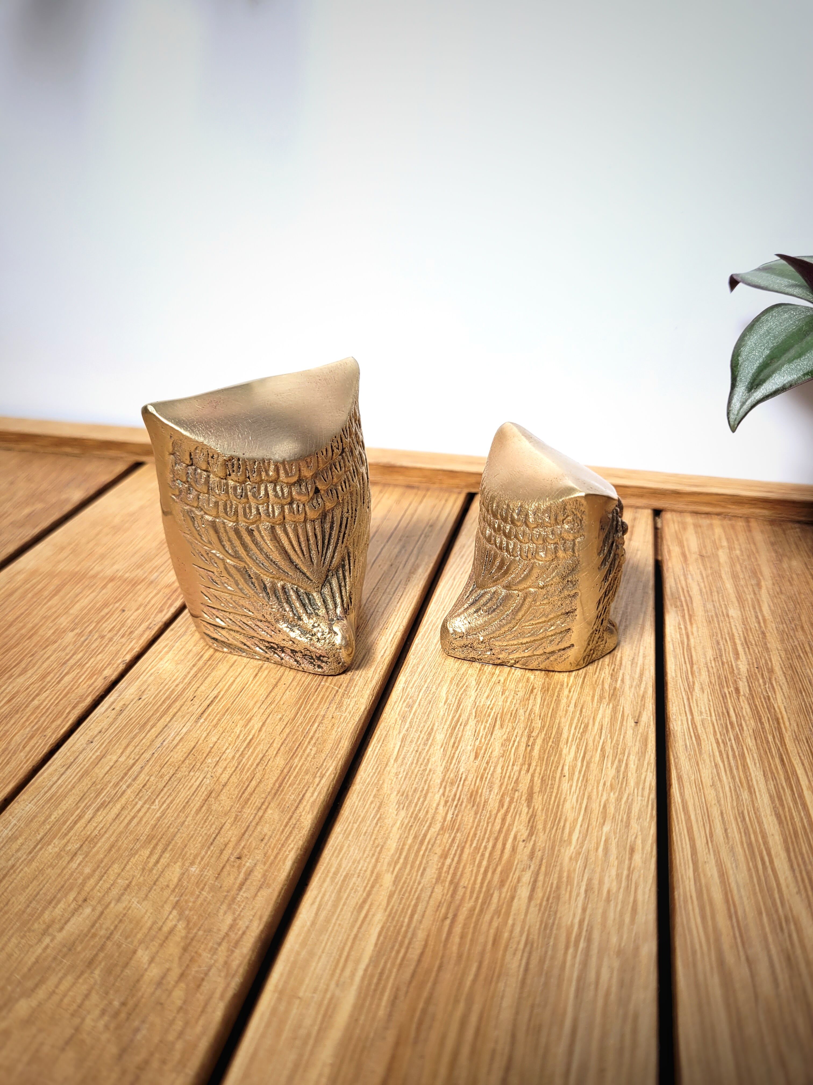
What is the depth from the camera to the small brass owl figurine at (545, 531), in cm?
32.0
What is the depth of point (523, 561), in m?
0.285
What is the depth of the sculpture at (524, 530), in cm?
32.0
